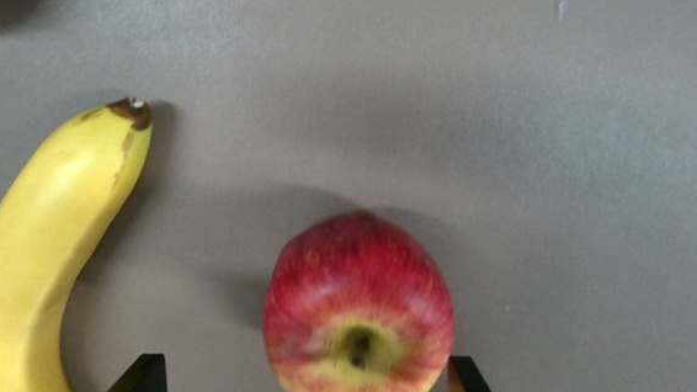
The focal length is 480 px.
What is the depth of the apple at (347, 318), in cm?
16.5
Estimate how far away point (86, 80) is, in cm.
19.5
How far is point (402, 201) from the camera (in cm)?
21.1
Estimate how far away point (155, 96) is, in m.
0.20
